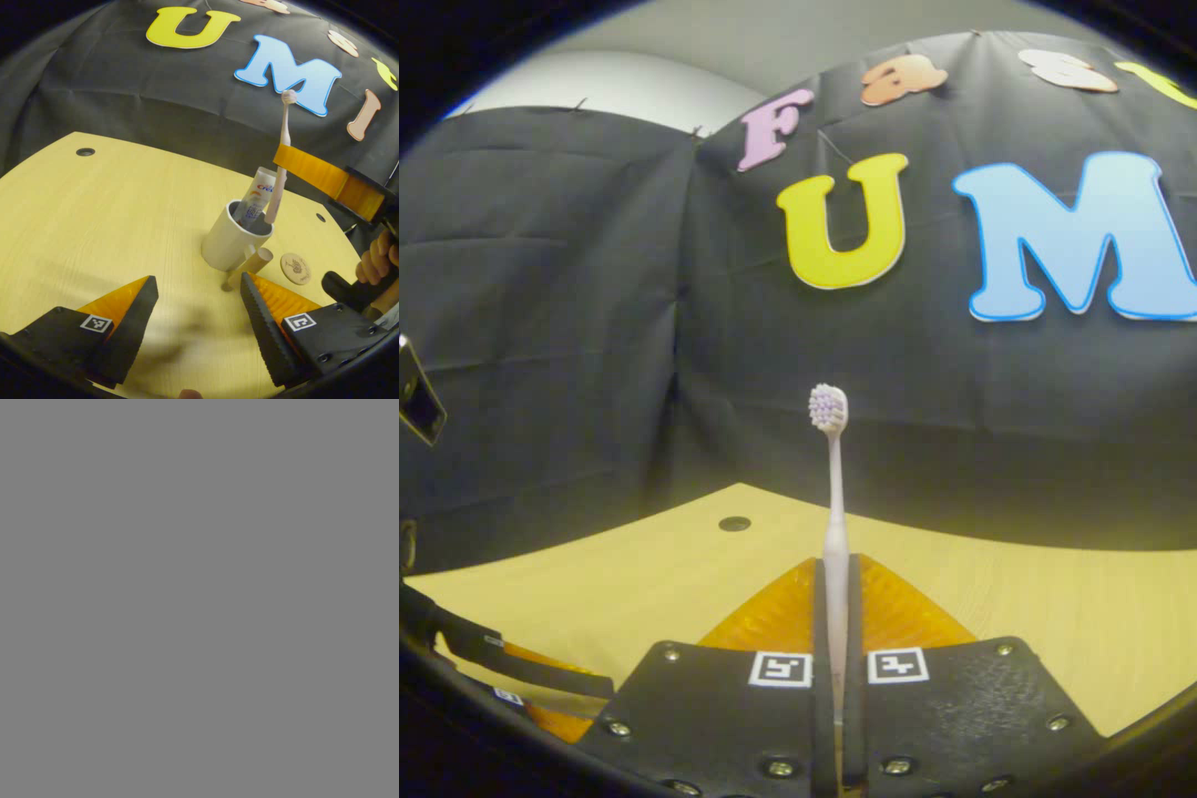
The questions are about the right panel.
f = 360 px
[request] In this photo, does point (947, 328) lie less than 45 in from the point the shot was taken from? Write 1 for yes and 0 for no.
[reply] 1
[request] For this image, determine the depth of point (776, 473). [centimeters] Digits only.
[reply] 78.8
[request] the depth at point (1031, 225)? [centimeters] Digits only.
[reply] 38.6
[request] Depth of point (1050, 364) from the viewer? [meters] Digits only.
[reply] 0.398
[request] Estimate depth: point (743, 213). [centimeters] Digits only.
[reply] 82.3
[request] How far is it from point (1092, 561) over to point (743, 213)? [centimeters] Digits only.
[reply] 110.6
